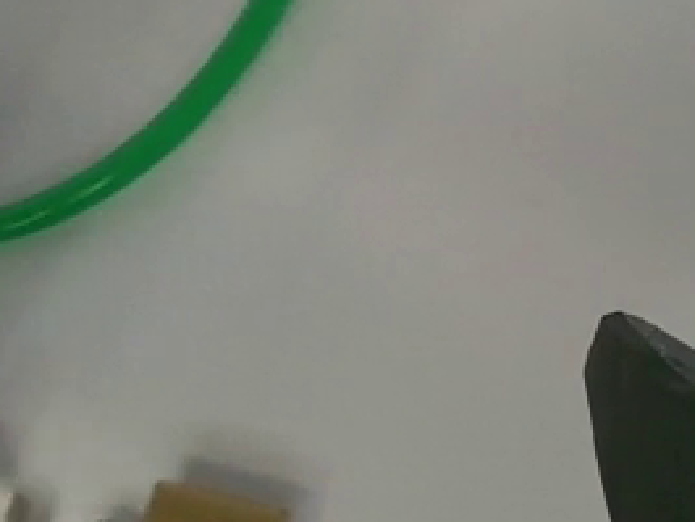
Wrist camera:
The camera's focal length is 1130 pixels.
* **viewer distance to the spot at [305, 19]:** 36.2 centimetres
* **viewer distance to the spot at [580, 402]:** 32.0 centimetres
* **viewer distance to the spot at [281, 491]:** 33.2 centimetres
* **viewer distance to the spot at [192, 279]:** 35.1 centimetres
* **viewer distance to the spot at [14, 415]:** 35.4 centimetres
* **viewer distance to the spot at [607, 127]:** 33.5 centimetres
